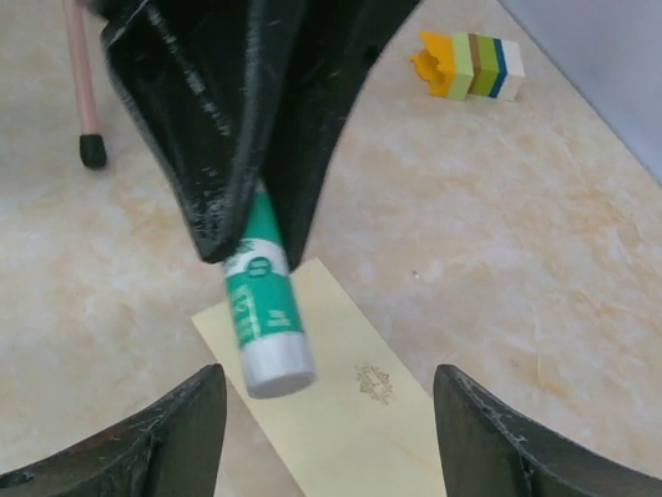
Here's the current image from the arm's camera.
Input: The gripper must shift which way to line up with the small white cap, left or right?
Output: left
